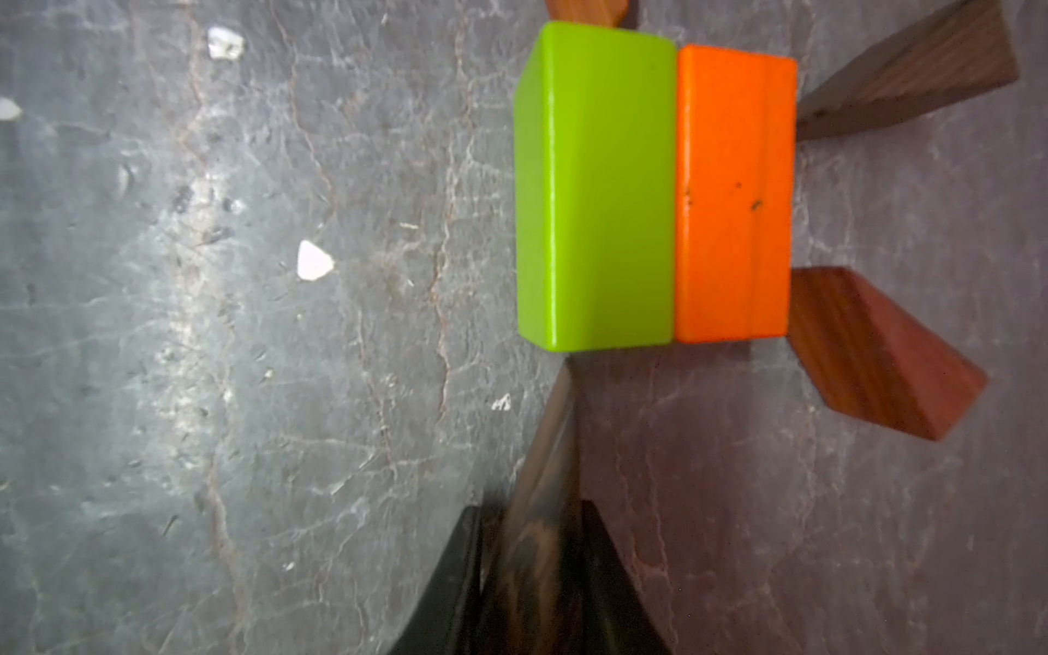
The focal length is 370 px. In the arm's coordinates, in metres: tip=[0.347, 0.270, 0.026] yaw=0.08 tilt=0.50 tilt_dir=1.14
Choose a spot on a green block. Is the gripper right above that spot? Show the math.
Green block: pixel (595, 103)
Going straight down, the gripper lands at: (520, 529)
Offset right in the image ≈ 0.009 m
Offset up in the image ≈ 0.093 m
Image right, in the arm's axes = (cos(yaw), sin(yaw)) = (cos(0.08), sin(0.08)) = (0.997, 0.080)
Image up, in the arm's axes = (-sin(yaw), cos(yaw)) = (-0.080, 0.997)
Move = offset right · image right + offset up · image up = 0.009 · (0.997, 0.080) + 0.093 · (-0.080, 0.997) = (0.002, 0.093) m
Goal = tip + move = (0.347, 0.270) + (0.002, 0.093) = (0.349, 0.363) m
Distance to move = √(0.002² + 0.093²) = 0.093 m
Lined up (within 0.02 m)? 0.093 ≥ 0.02, so no
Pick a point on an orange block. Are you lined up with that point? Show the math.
Orange block: pixel (737, 89)
Going straight down, the gripper lands at: (520, 529)
Offset right in the image ≈ 0.042 m
Offset up in the image ≈ 0.099 m
Image right, in the arm's axes = (cos(yaw), sin(yaw)) = (cos(0.08), sin(0.08)) = (0.997, 0.080)
Image up, in the arm's axes = (-sin(yaw), cos(yaw)) = (-0.080, 0.997)
Move = offset right · image right + offset up · image up = 0.042 · (0.997, 0.080) + 0.099 · (-0.080, 0.997) = (0.034, 0.102) m
Goal = tip + move = (0.347, 0.270) + (0.034, 0.102) = (0.381, 0.372) m
Distance to move = √(0.034² + 0.102²) = 0.108 m
Lined up (within 0.02 m)? 0.108 ≥ 0.02, so no
